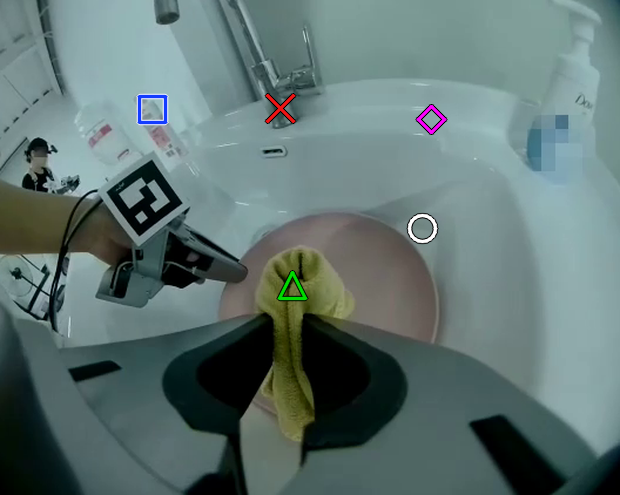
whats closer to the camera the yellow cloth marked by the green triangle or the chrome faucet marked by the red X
The yellow cloth is nearer.
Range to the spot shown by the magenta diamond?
The spot shown by the magenta diamond sits about 17.4 cm away.
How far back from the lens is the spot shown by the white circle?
About 21.8 cm.
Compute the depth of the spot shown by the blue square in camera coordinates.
Estimated at 26.6 cm.
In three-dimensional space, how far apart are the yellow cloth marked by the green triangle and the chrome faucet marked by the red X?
Just about 27.0 cm.
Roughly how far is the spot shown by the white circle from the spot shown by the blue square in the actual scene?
Roughly 63.0 cm in a straight line.
